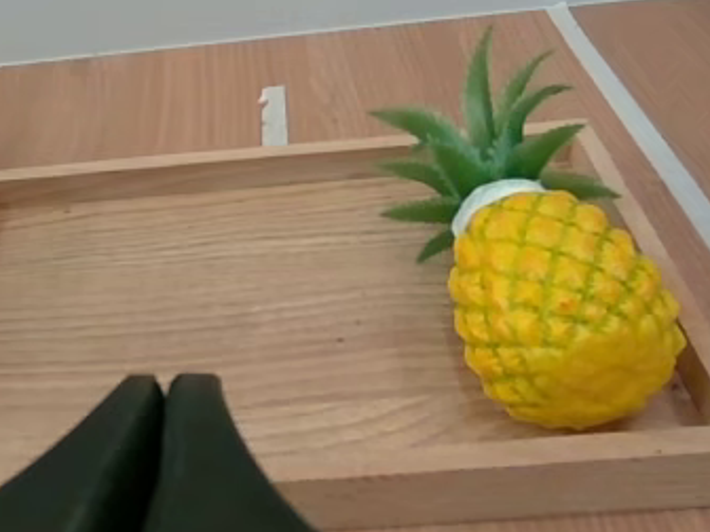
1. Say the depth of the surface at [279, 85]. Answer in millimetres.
approximately 424 mm
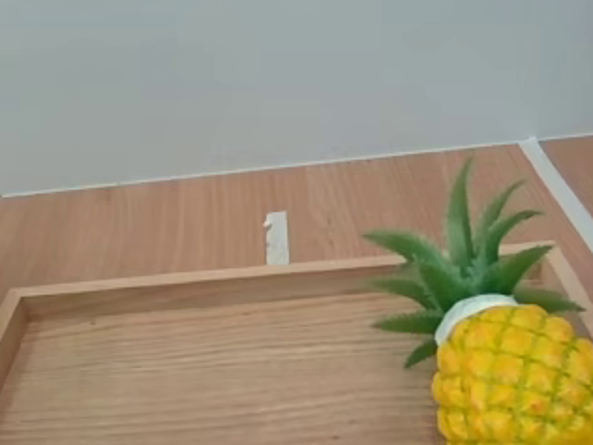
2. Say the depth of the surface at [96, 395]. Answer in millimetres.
approximately 299 mm
